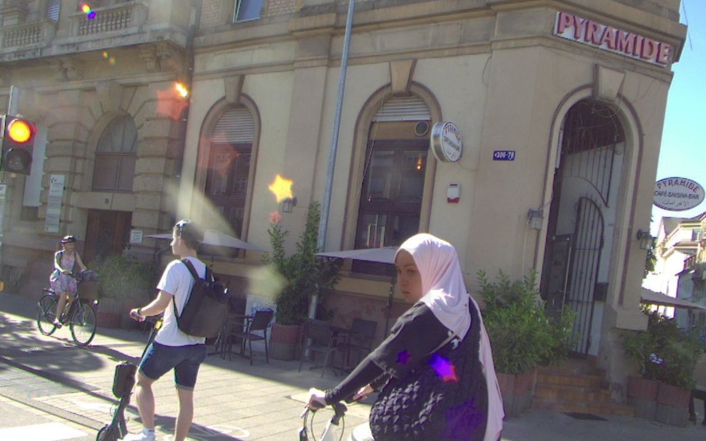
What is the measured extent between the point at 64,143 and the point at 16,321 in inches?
227

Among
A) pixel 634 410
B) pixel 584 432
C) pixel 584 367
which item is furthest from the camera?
pixel 584 367

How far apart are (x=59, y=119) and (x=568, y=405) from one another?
562 inches

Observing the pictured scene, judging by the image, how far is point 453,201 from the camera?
10.6 metres

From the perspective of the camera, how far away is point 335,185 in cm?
1186

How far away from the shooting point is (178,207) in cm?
1401

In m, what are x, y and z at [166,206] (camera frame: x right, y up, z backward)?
(-4.31, 0.31, -14.10)

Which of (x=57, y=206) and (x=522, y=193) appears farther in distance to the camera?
(x=57, y=206)

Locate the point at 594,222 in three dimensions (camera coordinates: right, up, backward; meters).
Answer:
(4.34, -0.05, -11.19)

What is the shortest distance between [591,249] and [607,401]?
262 cm

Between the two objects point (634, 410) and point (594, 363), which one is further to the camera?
point (594, 363)

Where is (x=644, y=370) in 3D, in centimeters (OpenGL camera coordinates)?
(486, -241, -1010)

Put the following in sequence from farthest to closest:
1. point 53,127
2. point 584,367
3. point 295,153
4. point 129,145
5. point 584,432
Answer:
point 53,127 > point 129,145 > point 295,153 > point 584,367 > point 584,432

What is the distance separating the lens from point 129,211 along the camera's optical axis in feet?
48.8

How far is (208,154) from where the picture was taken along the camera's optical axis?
13.9 meters

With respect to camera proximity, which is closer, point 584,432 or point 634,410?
point 584,432

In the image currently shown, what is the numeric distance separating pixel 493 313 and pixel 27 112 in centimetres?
1791

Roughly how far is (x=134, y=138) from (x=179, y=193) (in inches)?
98.7

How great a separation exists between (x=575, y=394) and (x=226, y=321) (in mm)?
7187

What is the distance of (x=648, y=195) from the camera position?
35.2ft

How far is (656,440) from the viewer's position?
830cm

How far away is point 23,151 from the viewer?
820 centimetres

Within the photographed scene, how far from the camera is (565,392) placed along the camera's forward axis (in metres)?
9.70
